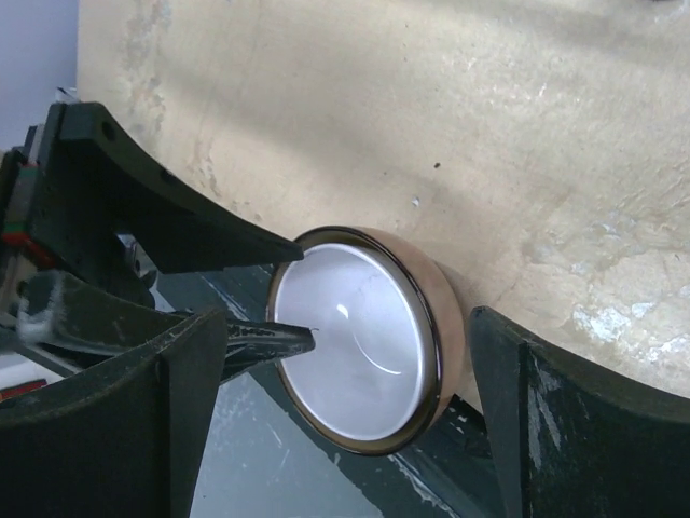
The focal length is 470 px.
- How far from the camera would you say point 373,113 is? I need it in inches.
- 12.0 in
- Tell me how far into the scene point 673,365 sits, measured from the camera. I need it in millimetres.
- 206 mm
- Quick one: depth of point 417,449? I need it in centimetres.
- 31.0 cm
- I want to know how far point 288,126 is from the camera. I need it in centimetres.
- 36.2 cm
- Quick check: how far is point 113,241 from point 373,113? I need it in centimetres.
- 17.7 cm
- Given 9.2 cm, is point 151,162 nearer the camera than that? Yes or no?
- No
